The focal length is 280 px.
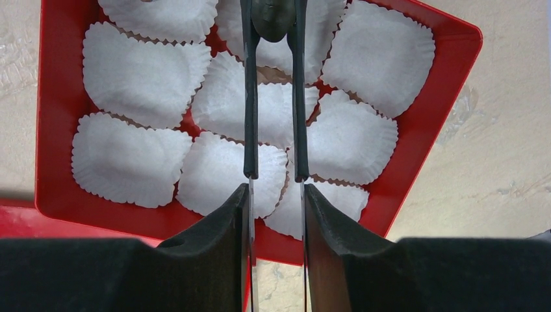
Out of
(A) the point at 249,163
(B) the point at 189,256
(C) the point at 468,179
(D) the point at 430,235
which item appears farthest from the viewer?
(D) the point at 430,235

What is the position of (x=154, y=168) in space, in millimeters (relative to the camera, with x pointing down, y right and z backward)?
(7, -109, -241)

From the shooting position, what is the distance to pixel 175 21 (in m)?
0.19

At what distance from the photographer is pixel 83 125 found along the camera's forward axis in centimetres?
20.9

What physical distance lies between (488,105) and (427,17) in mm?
127

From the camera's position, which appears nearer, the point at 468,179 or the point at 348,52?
the point at 348,52

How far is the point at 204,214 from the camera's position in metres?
0.24

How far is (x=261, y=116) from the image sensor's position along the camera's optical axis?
22.0cm

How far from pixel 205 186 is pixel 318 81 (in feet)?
0.42

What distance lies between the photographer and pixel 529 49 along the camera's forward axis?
0.25 meters

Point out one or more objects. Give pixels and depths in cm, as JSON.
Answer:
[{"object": "red box", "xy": [51, 162], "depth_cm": 18.7}]

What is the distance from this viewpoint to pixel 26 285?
3.1cm

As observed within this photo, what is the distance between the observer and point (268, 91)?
8.43 inches

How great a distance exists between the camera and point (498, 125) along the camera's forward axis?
0.880ft

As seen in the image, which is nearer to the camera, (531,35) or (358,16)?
(358,16)

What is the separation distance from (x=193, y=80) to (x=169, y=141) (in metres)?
0.06

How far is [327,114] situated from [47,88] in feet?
0.61

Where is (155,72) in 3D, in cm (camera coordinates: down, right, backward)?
(-6.5, -9.2, -20.6)
